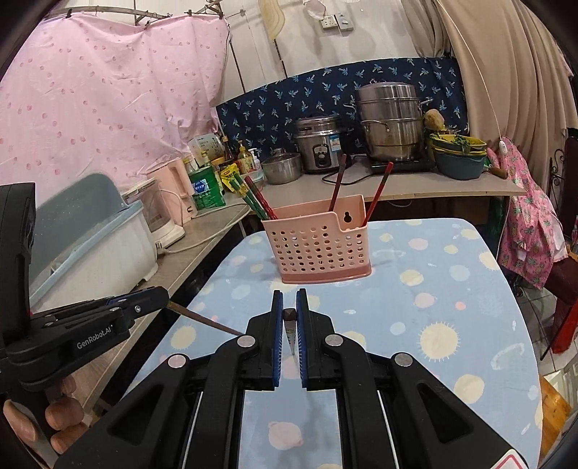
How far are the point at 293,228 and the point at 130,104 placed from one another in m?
0.878

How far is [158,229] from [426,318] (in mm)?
746

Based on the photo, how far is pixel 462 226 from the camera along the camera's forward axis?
1.468 ft

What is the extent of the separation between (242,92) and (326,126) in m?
0.704

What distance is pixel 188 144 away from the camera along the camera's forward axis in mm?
1061

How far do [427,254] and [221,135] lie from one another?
4.456 ft

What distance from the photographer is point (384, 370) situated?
6.5 cm

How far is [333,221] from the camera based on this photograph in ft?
1.203

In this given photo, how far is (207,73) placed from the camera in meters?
0.951

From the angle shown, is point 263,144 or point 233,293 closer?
point 233,293

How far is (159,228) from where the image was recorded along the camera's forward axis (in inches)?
25.27

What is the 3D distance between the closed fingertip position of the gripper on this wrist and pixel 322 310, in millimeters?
260

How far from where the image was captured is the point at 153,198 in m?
0.643

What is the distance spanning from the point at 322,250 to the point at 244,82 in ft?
4.234

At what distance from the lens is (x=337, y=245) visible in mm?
391

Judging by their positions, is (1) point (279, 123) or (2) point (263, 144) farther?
(2) point (263, 144)

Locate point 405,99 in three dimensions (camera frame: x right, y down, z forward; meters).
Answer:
(0.419, -0.523, 0.617)

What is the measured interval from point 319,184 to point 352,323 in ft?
2.099

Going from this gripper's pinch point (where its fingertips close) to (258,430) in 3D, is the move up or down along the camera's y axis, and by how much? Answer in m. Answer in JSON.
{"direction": "down", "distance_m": 0.206}

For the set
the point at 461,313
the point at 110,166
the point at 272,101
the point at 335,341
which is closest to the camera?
the point at 335,341

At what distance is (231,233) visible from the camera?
0.769 meters

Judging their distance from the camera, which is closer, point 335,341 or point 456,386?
point 335,341

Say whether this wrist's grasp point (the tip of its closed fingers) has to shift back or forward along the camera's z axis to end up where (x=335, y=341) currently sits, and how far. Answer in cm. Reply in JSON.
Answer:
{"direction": "back", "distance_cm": 5.3}

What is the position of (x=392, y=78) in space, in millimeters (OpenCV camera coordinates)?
(519, -841, 829)

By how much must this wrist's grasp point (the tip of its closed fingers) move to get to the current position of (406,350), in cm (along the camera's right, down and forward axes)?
(16.1, 11.6, 12.8)

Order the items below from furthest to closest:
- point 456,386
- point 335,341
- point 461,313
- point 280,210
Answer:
point 280,210 > point 461,313 > point 456,386 > point 335,341

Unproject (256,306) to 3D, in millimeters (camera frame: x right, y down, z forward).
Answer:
(-67, 124, 423)
